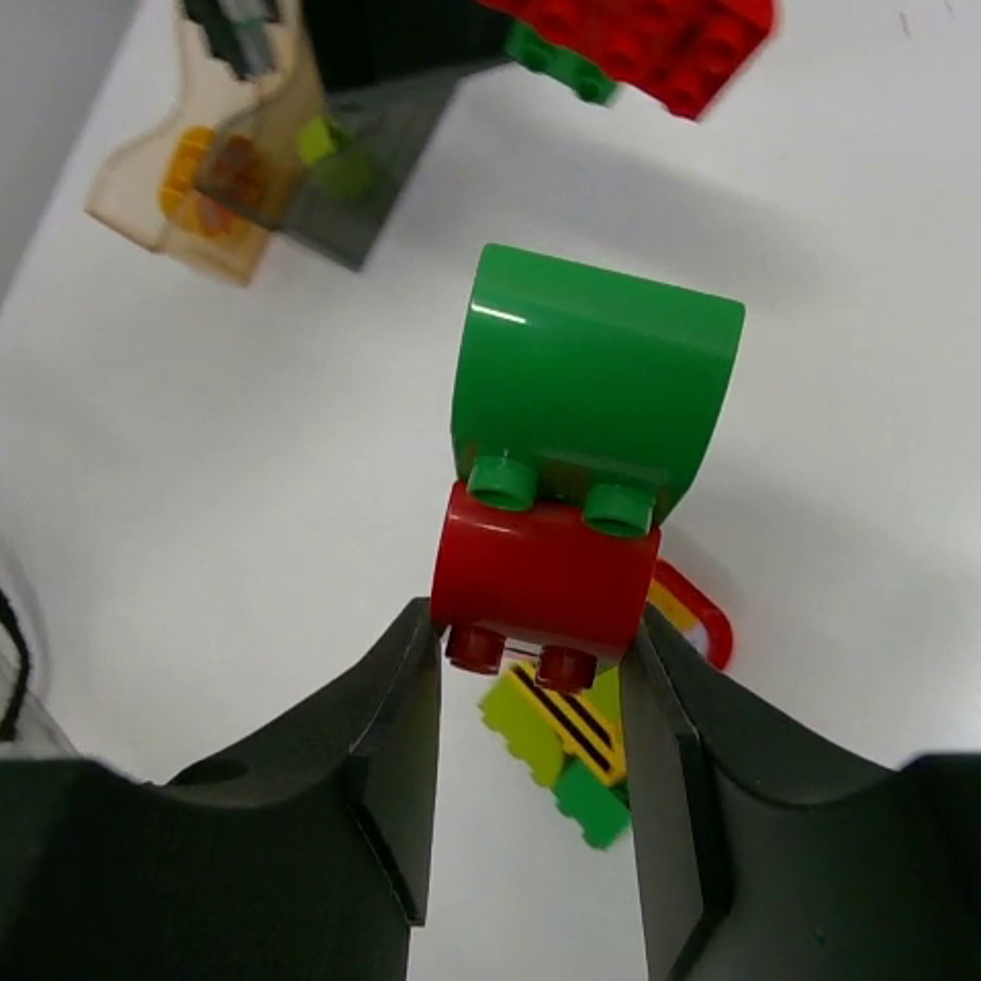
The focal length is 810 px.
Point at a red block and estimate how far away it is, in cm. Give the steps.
Pixel: (544, 583)
Edge pixels: (435, 568), (640, 615)
Size in pixels = √((640 - 435)² + (615 - 568)²) = 210 px
True size ≈ 3.1 cm
Depth = focal length · true size / size in pixels = 810 · 3.1 / 210 = 12.0 cm
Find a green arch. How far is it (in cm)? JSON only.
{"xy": [595, 379], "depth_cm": 9.9}
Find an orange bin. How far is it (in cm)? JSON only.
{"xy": [187, 174], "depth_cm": 45.5}
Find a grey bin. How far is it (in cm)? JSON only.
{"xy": [370, 144], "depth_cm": 41.6}
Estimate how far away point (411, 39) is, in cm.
21.2
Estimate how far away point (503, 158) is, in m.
0.415
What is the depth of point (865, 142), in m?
0.333
